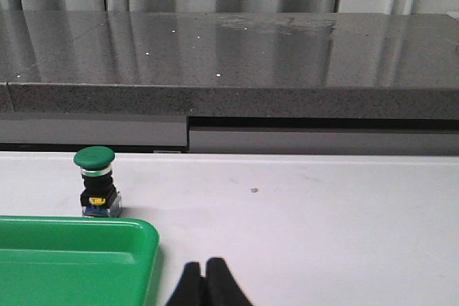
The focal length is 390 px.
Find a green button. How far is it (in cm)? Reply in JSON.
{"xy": [92, 157], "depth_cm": 37.1}
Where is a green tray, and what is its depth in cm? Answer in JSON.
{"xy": [48, 291], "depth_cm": 32.9}
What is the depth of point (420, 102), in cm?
48.8
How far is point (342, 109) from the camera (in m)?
0.496
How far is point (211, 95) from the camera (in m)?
0.493
